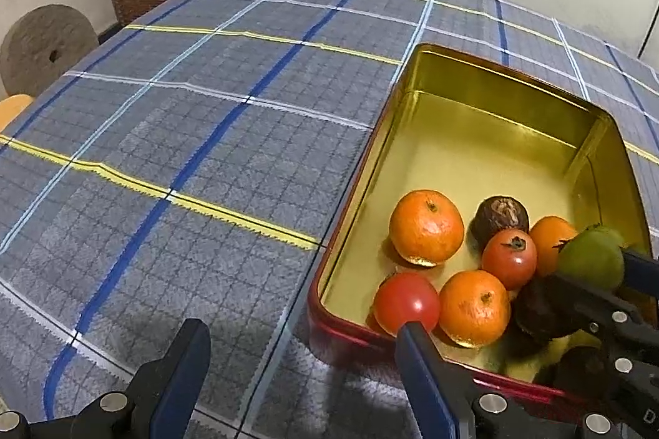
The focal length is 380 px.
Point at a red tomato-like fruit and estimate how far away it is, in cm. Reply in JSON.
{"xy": [405, 298], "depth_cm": 16.5}
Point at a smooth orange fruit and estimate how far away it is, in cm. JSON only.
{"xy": [425, 222], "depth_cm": 18.4}
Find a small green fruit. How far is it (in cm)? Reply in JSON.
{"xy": [592, 258], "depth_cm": 14.3}
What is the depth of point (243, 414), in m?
0.159
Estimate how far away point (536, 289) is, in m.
0.168
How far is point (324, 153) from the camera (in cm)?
25.8
